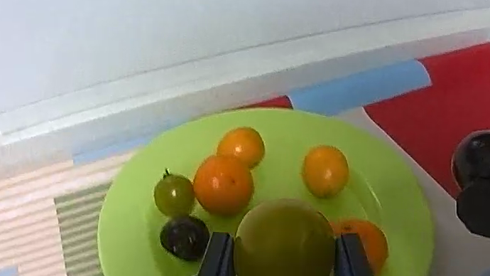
In standard pixel coordinates, does the small green tomato @ (174, 194) have a larger x-coordinate than the round green fruit @ (284, 251)? no
If you traced a finger across the picture starting from its left side, would it hit the round green fruit @ (284, 251) after the small green tomato @ (174, 194)? yes
Which would a lidar pulse from the camera bounce back from sooner: the small dark fruit @ (183, 237) or the round green fruit @ (284, 251)? the round green fruit
If the camera were focused on the small green tomato @ (174, 194), would switching to the round green fruit @ (284, 251) mean focusing farther away? no
